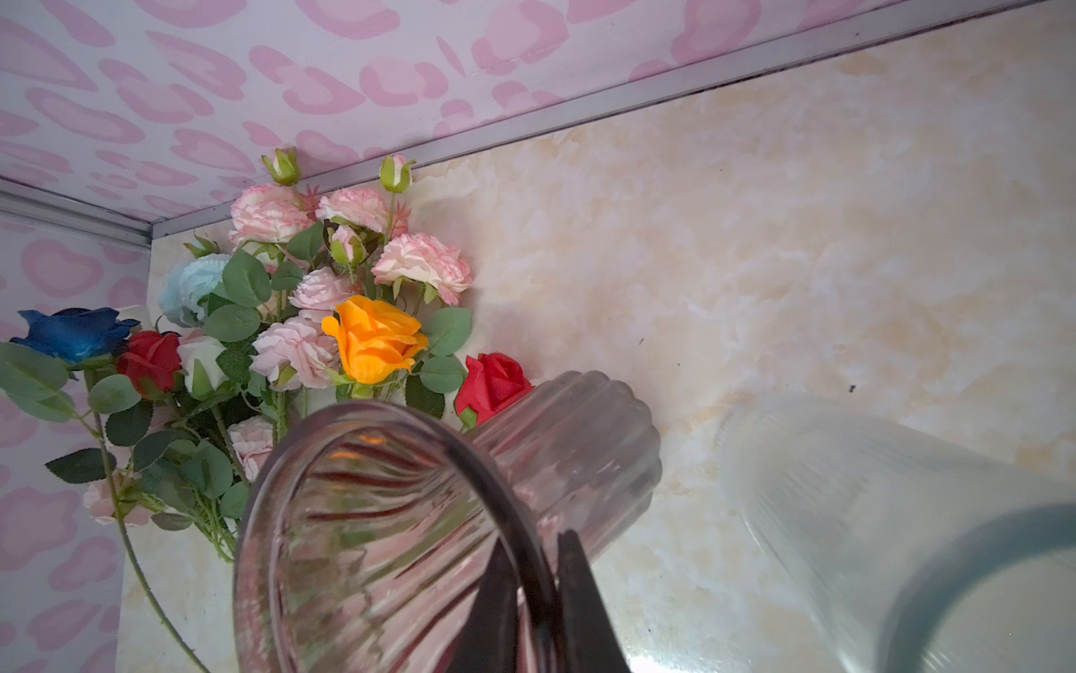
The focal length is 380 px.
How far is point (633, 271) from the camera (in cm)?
28.4
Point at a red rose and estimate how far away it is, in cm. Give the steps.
Location: (495, 386)
Edges: (455, 403), (516, 362)
Size in pixels = sqrt((516 - 455)^2 + (403 - 362)^2) = 73 px
Real size ≈ 5.4 cm
Distance = focal length * real size / size in pixels = 380 * 5.4 / 73 = 28.1 cm
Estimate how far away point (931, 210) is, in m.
0.22
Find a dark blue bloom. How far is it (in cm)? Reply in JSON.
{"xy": [95, 332], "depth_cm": 31.8}
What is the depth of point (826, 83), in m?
0.25
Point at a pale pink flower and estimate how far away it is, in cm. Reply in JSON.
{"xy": [416, 258], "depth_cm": 29.1}
